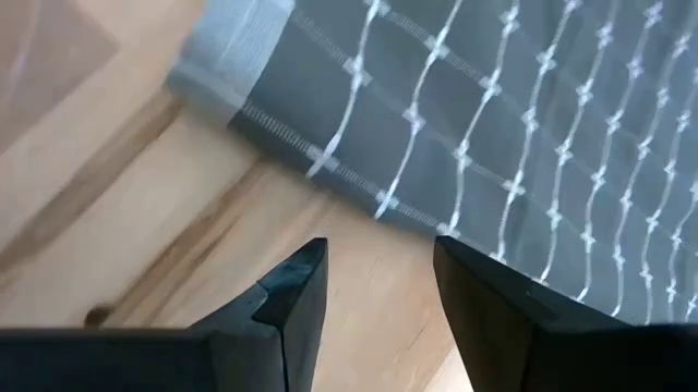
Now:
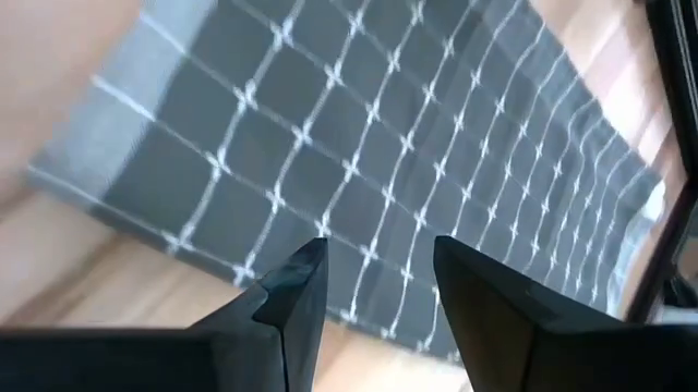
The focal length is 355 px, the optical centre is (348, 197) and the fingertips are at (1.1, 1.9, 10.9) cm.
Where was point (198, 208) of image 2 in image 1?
[343, 121]
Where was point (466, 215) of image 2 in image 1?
[614, 150]
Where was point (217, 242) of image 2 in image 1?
[361, 164]
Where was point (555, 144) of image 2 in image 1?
out of view
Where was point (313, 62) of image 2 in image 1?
out of view
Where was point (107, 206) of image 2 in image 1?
[253, 109]
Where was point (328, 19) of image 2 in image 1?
out of view
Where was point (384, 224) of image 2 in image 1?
[528, 155]
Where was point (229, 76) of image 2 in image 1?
out of view
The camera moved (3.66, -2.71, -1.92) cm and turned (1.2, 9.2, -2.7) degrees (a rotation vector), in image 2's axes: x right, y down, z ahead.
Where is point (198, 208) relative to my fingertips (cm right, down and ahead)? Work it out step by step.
Match in image 1: (343, 121)
Lens distortion: small
Without the rotation = (343, 121) rotated by (-1.2, -9.2, 2.7) degrees = (289, 126)
Parallax in x = 289 - 198 = 91 px
Pixels from centre = 289 - 348 = -59 px
Depth = (focal length · move right - pixels from centre · move ahead) / parallax = (355 · 3.66 - (-59) · (-1.92)) / 91 = (1299.3 - 113.28) / 91 = 1186.02 / 91 = 13.0 cm
Right of the camera = (x - centre x) · depth / focal length = (198 - 348) · 13.0 / 355 = -5.5 cm
Down from the camera = (y - centre y) · depth / focal length = (208 - 197) · 13.0 / 355 = 0.4 cm
From the fingertips = (right, down, depth) - fingertips = (-5.5, 0.4, 13.0) - (1.1, 1.9, 10.9) = (-6.6, -1.5, 2.1) cm
Between the fingers? no
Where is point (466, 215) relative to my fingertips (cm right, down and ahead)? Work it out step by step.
Match in image 1: (614, 150)
Lens distortion: small
Without the rotation = (614, 150) rotated by (-1.2, -9.2, 2.7) degrees = (535, 172)
Parallax in x = 535 - 466 = 69 px
Pixels from centre = 535 - 348 = 187 px
Depth = (focal length · move right - pixels from centre · move ahead) / parallax = (355 · 3.66 - 187 · (-1.92)) / 69 = (1299.3 - (-359.04)) / 69 = 1658.34 / 69 = 24.0 cm
Right of the camera = (x - centre x) · depth / focal length = (466 - 348) · 24.0 / 355 = 8.0 cm
Down from the camera = (y - centre y) · depth / focal length = (215 - 197) · 24.0 / 355 = 1.2 cm
From the fingertips = (right, down, depth) - fingertips = (8.0, 1.2, 24.0) - (1.1, 1.9, 10.9) = (6.9, -0.7, 13.1) cm
Between the fingers? no
